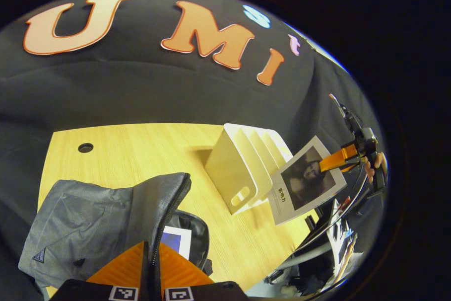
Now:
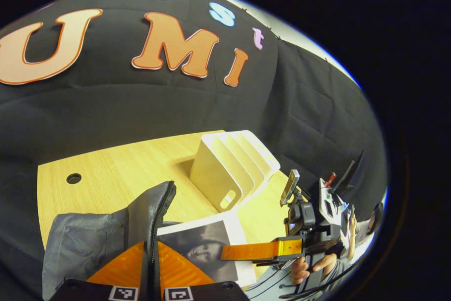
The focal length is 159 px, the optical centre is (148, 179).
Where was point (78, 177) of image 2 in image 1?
[90, 147]
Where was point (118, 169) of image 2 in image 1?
[132, 146]
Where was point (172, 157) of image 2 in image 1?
[191, 143]
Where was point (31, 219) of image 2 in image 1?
[34, 183]
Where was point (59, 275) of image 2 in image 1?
[41, 243]
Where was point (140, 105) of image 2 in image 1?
[167, 86]
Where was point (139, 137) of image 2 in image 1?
[161, 119]
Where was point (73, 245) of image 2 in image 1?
[65, 213]
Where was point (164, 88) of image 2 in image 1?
[193, 73]
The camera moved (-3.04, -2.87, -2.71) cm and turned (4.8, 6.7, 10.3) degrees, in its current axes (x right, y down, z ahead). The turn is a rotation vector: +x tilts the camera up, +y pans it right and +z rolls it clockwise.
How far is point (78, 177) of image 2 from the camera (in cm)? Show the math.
In image 1: (90, 147)
Lens distortion: too large to triangulate
Depth by eye ≈ 55.2 cm
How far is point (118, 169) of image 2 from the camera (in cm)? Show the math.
In image 1: (132, 146)
Lens distortion: too large to triangulate
Depth by eye ≈ 60.9 cm
